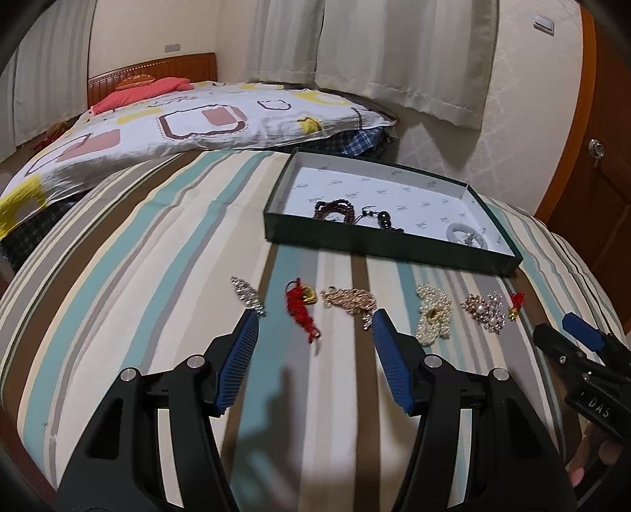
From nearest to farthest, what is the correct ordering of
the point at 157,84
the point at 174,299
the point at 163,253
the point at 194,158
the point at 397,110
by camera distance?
the point at 174,299 → the point at 163,253 → the point at 194,158 → the point at 397,110 → the point at 157,84

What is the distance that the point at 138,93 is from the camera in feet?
3.938

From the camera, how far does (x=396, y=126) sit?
3.109ft

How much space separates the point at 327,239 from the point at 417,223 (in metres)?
0.149

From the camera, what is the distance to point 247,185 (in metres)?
0.337

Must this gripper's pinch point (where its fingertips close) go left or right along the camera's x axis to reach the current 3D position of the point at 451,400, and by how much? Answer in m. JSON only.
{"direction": "right", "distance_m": 0.038}

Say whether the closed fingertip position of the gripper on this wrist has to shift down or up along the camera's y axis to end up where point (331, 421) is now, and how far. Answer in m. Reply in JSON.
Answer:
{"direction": "down", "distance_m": 0.072}

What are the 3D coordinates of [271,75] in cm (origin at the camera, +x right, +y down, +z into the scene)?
(-27.7, -110.4, 118.3)

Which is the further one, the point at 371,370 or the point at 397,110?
the point at 397,110

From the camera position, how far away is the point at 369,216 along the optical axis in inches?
12.13

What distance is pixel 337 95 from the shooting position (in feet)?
3.306

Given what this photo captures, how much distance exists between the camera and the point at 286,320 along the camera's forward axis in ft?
0.602

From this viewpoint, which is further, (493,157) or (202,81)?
(202,81)

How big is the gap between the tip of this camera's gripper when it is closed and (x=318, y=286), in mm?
83

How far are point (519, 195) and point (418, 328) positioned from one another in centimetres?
88.6

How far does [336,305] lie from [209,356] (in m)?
0.138

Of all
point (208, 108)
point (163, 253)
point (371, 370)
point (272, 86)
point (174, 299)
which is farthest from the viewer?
point (272, 86)

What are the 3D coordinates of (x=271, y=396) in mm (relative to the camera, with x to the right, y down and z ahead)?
(-29, 93, 136)

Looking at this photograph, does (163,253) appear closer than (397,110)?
Yes

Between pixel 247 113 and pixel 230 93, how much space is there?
1.462 feet

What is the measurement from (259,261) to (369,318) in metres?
0.113

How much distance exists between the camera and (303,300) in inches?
7.66

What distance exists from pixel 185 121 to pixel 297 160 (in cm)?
42.4

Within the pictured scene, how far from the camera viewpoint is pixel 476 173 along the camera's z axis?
2.539ft

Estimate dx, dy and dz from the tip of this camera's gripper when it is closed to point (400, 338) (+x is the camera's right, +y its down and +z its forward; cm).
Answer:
(3.2, -0.3, -4.7)

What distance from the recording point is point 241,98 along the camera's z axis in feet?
2.463

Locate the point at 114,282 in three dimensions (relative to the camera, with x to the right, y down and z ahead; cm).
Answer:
(-19.7, 2.8, 17.5)
